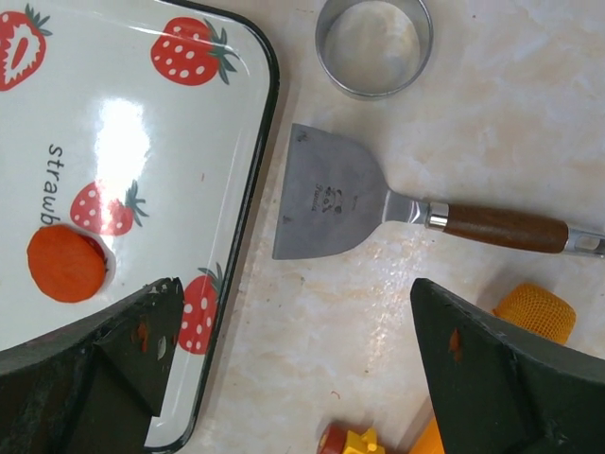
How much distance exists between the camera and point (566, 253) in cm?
27.1

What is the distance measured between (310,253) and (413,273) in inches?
3.16

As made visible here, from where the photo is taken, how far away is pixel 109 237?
327mm

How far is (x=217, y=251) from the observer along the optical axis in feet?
1.041

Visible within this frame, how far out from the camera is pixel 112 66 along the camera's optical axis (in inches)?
11.94

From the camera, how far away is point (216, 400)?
342mm

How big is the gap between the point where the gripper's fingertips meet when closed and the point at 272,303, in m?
0.177

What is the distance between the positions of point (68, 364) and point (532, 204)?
29.4 centimetres

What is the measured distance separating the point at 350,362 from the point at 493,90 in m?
0.224

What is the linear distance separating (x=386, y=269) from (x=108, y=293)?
0.226 meters

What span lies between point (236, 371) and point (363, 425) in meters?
0.112

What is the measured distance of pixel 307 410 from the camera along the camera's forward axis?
1.092 feet

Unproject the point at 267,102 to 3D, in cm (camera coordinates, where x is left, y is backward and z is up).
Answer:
(2.4, -28.0, 8.5)

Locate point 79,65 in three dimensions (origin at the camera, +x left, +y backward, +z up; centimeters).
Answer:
(16.7, -30.6, 12.1)

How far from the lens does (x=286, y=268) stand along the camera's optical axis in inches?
12.36

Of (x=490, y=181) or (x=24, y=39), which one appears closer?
(x=490, y=181)

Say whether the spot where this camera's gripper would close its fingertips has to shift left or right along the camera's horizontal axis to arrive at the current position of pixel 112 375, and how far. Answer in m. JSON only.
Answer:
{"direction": "left", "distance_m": 0.041}

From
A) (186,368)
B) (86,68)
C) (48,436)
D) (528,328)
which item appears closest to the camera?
(48,436)

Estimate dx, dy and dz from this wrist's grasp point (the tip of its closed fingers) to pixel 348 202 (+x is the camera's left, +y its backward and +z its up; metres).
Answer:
(-0.035, -0.137, 0.038)

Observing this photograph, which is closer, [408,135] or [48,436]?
[48,436]

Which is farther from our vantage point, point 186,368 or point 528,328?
point 186,368

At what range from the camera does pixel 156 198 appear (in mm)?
317

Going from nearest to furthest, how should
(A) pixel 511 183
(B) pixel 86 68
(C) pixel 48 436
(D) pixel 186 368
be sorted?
(C) pixel 48 436 → (A) pixel 511 183 → (B) pixel 86 68 → (D) pixel 186 368

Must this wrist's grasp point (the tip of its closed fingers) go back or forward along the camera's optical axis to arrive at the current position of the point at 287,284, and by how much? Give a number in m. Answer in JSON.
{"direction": "forward", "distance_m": 0.167}

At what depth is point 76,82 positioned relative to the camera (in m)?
0.309

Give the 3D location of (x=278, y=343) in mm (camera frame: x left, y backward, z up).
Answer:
(19, -326, -93)

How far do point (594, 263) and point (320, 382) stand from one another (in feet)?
0.722
